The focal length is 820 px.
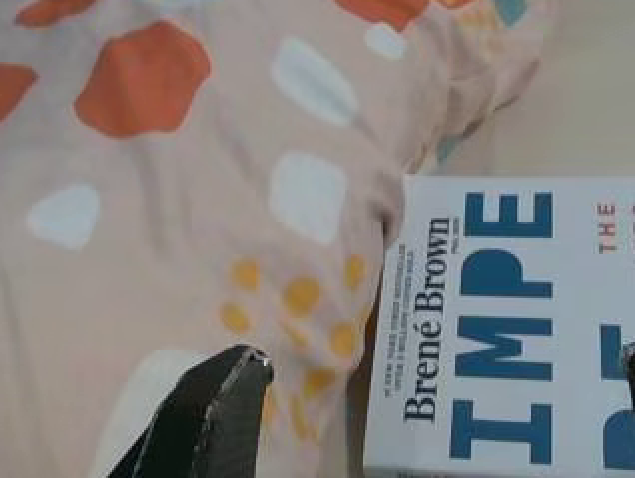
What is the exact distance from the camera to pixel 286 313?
0.968 feet

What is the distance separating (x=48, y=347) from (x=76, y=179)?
0.07 metres

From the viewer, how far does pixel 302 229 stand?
1.025ft

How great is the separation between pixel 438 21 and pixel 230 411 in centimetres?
37.6

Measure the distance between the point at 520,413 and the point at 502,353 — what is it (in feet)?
0.09

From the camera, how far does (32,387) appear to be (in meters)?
0.25

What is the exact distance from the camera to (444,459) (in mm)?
317

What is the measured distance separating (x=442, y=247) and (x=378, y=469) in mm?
106

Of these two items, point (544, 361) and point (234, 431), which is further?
point (544, 361)

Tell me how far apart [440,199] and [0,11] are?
21.6 cm

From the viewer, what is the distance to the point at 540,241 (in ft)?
1.19

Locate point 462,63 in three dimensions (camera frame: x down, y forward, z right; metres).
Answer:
(-0.098, 0.455, 0.081)

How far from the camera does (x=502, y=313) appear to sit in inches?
13.72

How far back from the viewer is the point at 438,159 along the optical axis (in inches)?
18.80

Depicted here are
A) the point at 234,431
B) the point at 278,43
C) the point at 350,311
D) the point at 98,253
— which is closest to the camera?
the point at 234,431

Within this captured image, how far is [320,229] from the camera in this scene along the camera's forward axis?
0.32 metres

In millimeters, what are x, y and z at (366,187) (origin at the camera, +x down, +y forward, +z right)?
(-21, 341, 21)

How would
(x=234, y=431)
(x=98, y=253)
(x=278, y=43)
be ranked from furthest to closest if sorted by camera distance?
(x=278, y=43), (x=98, y=253), (x=234, y=431)

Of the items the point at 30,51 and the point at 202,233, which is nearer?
the point at 202,233

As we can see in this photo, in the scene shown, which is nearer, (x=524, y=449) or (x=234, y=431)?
(x=234, y=431)

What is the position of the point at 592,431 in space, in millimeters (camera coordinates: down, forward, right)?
(76, 313, 109)

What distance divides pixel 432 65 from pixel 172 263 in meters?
0.21

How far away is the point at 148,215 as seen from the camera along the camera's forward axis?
0.29m
